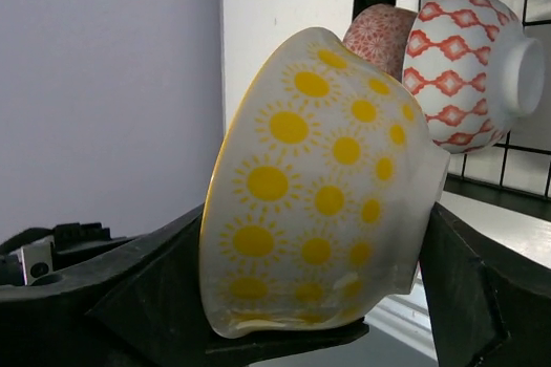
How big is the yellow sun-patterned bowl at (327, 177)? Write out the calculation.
Physical size ≈ 8.8 cm
Edges: (281, 330), (364, 60)
Size in the image = √((364 - 281)² + (330 - 60)²) = 282 px
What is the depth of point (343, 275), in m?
0.116
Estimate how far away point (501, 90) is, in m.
0.244
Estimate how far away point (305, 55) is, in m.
0.119
